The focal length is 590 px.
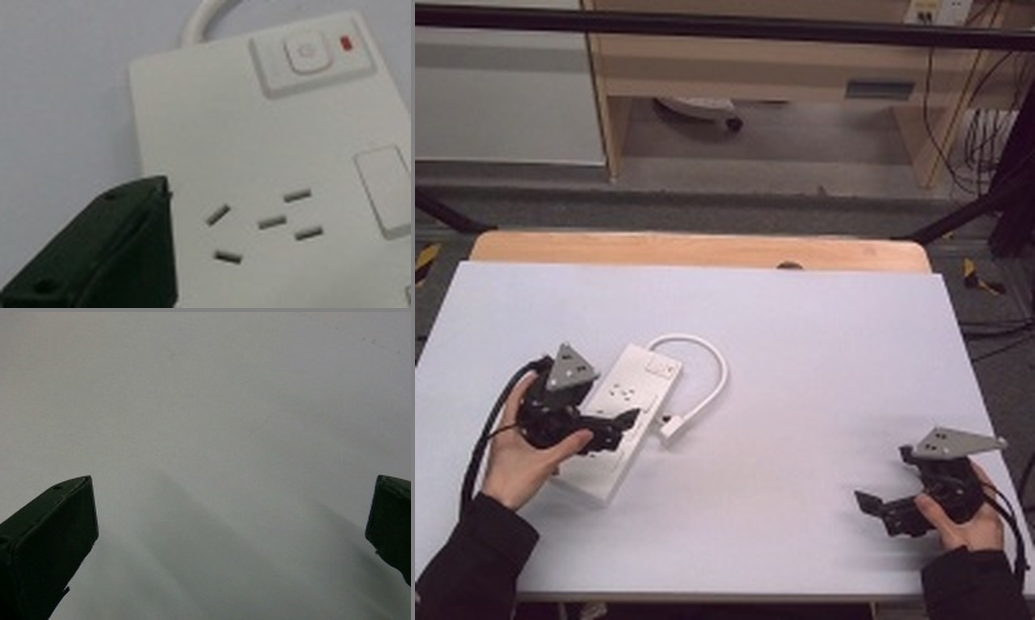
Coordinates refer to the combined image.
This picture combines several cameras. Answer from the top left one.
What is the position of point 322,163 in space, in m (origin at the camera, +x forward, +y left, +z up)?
(0.174, -0.035, -0.003)

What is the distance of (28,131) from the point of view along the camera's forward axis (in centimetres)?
23.5

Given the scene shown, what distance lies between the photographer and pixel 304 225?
0.536 ft

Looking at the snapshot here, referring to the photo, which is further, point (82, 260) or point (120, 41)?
point (120, 41)

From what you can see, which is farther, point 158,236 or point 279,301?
point 279,301

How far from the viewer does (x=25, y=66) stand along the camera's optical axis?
255 millimetres

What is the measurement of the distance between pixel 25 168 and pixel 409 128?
136 millimetres

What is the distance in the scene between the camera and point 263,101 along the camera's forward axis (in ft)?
0.63

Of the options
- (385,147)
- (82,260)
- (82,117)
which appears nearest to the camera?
(82,260)

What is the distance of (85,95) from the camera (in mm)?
240

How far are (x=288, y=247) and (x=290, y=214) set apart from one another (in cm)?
1.0

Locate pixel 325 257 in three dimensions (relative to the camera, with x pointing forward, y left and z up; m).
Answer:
(0.156, -0.033, -0.028)

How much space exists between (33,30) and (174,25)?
2.35 inches

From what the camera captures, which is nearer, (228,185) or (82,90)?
(228,185)

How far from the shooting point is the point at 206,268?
0.532 ft

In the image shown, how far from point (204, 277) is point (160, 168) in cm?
3.9

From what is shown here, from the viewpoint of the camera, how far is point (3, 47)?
263 mm

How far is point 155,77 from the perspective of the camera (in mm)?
206

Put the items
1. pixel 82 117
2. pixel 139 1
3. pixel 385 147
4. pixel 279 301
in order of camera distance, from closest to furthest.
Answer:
1. pixel 279 301
2. pixel 385 147
3. pixel 82 117
4. pixel 139 1

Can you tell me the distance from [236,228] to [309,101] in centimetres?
5.0

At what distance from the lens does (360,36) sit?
200mm

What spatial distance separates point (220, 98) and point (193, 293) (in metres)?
0.07

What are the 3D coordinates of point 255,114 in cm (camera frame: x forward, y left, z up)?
(18.9, -1.6, 1.2)
